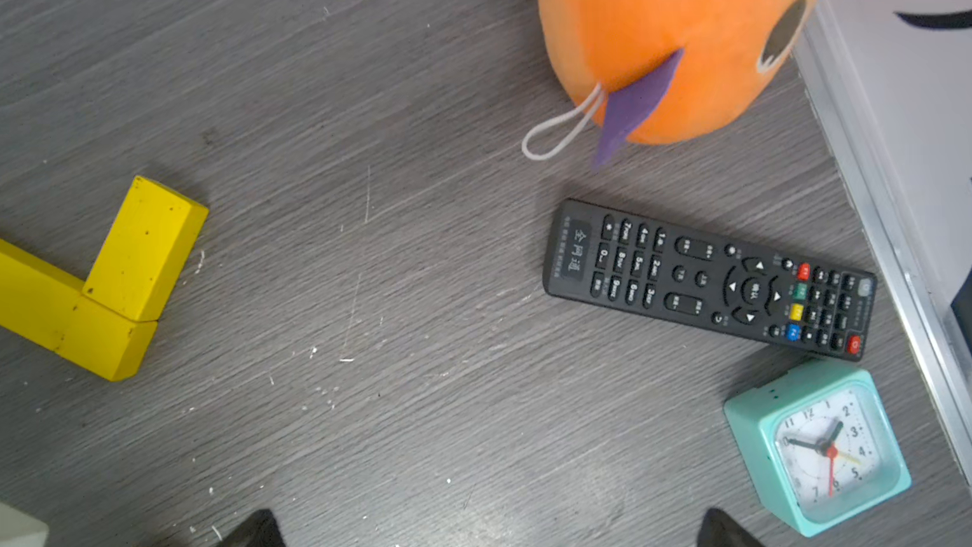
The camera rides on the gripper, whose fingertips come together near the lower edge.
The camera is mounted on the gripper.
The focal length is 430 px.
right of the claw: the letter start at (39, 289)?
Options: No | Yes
No
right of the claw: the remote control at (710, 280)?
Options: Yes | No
Yes
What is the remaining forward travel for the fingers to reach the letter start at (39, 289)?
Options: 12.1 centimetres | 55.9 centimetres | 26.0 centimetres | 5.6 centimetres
12.1 centimetres
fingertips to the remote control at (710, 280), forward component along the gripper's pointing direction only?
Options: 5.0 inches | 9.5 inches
5.0 inches
